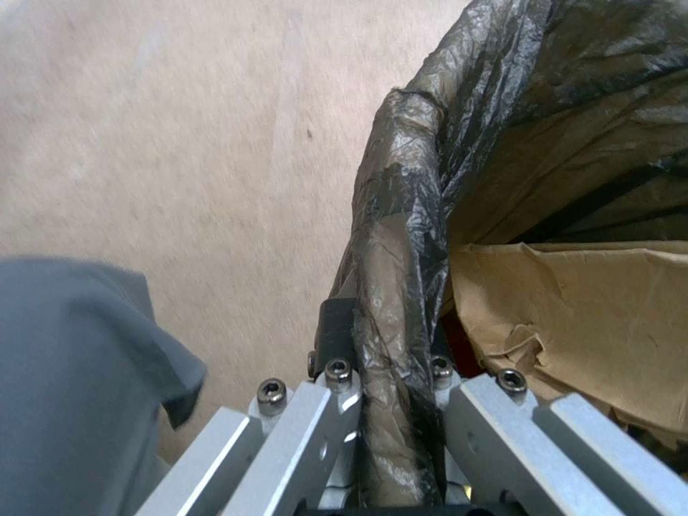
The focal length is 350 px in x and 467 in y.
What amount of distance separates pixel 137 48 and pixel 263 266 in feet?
2.05

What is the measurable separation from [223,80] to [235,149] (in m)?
0.19

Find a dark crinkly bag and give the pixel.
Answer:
(402, 237)

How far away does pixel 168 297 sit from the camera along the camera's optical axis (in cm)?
55.7

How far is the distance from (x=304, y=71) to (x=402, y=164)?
723 mm

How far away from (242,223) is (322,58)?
351mm

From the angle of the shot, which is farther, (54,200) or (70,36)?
(70,36)

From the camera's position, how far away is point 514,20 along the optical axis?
166 mm

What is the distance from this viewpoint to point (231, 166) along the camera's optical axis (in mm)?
695

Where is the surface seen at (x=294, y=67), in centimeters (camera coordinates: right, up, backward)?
(-11.1, 34.0, -81.2)

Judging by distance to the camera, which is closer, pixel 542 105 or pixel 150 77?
pixel 542 105

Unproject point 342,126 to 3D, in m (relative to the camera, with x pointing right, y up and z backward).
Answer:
(0.002, 0.210, -0.725)

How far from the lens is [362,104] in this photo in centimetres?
73.7

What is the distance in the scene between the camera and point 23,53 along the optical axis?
0.85m

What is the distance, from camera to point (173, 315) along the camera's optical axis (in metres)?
0.54

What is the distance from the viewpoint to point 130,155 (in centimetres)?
70.4

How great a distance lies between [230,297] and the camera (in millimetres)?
558

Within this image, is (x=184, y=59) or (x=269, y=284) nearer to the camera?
(x=269, y=284)
